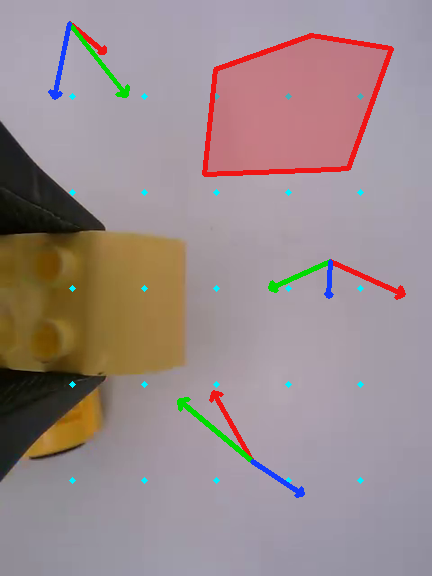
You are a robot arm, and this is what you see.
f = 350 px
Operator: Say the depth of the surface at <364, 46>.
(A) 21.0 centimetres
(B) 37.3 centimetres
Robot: A
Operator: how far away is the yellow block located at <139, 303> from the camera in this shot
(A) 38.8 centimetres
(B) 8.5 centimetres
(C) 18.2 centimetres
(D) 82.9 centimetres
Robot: B
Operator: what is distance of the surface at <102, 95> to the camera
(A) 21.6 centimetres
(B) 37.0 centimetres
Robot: A
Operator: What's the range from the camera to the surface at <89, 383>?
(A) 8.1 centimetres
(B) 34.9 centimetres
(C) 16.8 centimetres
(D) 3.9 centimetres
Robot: A
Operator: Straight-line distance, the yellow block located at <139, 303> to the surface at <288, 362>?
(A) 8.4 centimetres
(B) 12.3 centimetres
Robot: B
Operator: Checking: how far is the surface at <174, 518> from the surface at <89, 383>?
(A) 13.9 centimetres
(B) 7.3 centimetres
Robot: A
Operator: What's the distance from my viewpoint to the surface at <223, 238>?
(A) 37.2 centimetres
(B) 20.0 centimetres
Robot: B
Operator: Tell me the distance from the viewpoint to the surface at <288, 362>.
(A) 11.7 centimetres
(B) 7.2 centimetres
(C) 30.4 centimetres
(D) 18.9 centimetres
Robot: D
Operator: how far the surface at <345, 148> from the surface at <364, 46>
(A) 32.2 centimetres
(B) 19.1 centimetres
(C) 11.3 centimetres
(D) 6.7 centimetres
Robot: D
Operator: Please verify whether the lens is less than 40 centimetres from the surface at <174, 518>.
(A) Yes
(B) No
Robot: A
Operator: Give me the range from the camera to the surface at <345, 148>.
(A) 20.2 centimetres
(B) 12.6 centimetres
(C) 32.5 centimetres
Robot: A
